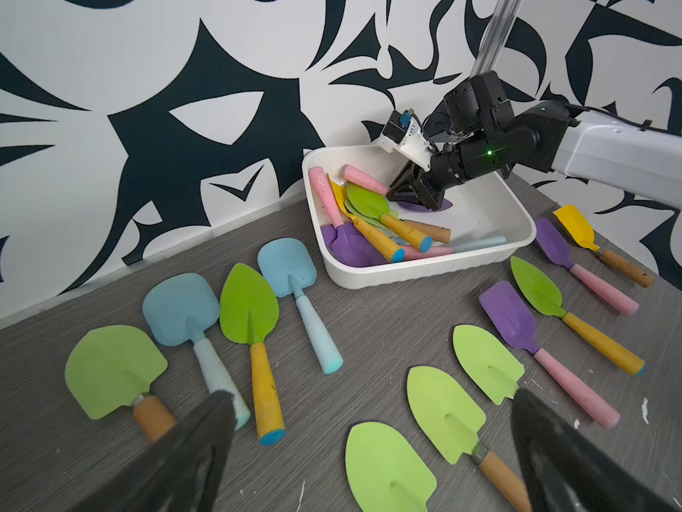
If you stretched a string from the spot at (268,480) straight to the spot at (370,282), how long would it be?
8.9 inches
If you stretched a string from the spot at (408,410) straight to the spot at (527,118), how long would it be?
13.9 inches
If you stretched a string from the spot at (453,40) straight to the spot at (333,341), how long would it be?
23.8 inches
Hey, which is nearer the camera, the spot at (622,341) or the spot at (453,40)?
the spot at (622,341)
